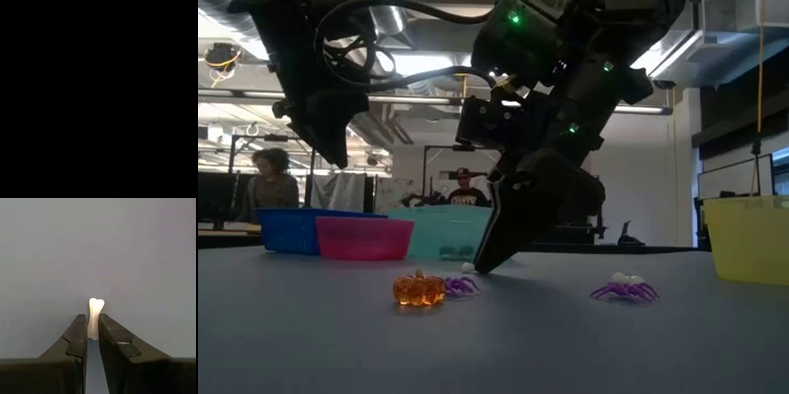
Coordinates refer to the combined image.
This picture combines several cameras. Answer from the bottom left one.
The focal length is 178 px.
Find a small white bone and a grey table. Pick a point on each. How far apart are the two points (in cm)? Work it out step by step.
Small white bone: at (94, 315), depth ≈ 11.0 cm
Grey table: at (173, 263), depth ≈ 12.4 cm
Gap across the image ≈ 6.7 cm
Depth gap = 12.4 - 11.0 = 1.4 cm
Distance = sqrt(gap across the image^2 + depth gap^2) = sqrt(6.7^2 + 1.4^2) = 6.8 cm
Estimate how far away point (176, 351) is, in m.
0.114
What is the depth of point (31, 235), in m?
0.117
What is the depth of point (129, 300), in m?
0.117
